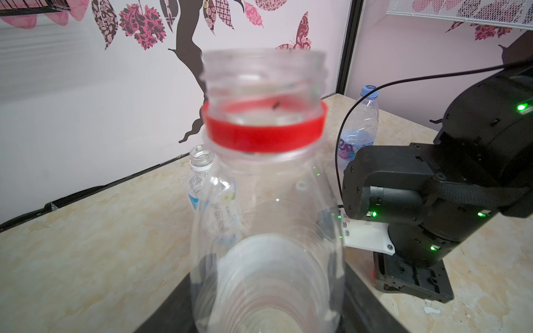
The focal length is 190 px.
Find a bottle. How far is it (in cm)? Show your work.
Location: (359, 131)
Edge pixels: (344, 127), (374, 138)
Size in the image = √((374 − 344)² + (138 − 127)²) = 32 px
True size ≈ 7.0 cm
Depth = focal length × true size / size in the image = 190 × 7.0 / 32 = 41.6 cm
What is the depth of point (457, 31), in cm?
53.5
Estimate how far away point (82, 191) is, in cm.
47.4
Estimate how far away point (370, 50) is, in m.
0.74
